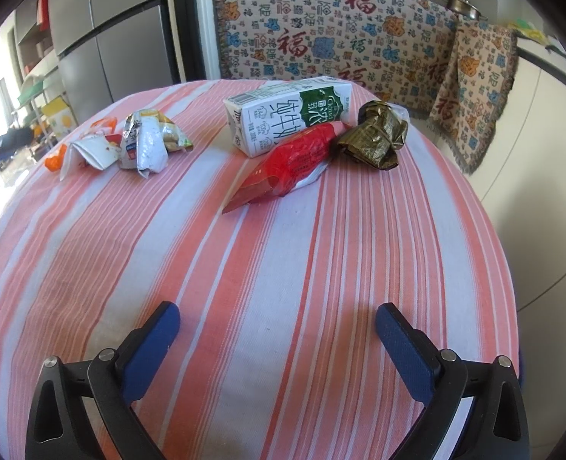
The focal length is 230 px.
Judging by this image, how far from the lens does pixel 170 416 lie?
7.1cm

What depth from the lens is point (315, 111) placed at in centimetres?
18.7

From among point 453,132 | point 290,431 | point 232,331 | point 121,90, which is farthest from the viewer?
point 121,90

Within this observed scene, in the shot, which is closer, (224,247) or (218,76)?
(224,247)

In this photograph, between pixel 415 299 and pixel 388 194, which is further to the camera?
pixel 388 194

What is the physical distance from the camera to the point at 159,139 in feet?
0.496

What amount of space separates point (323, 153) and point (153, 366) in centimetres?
17.1

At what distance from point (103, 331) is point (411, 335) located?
0.152m

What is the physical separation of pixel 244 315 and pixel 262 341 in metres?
0.016

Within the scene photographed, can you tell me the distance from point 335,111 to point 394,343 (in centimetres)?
19.9

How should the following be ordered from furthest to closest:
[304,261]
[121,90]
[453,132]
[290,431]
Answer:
[121,90] → [453,132] → [304,261] → [290,431]

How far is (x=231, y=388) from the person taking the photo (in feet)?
0.273

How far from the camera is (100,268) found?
117 millimetres

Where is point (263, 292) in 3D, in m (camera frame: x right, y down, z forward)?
(-0.010, 0.031, 0.113)

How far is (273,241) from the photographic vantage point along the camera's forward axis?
5.23 inches

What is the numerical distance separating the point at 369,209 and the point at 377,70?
892 millimetres

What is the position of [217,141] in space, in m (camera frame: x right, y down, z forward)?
(-0.061, -0.084, 0.202)

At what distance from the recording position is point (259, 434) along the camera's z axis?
7.0cm

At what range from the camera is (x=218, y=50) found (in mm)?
714

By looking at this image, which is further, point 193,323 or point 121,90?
point 121,90

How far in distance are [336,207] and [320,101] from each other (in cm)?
10.5

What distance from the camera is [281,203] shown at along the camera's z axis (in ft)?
0.499

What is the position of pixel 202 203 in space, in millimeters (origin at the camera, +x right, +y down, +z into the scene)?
(-55, -18, 152)
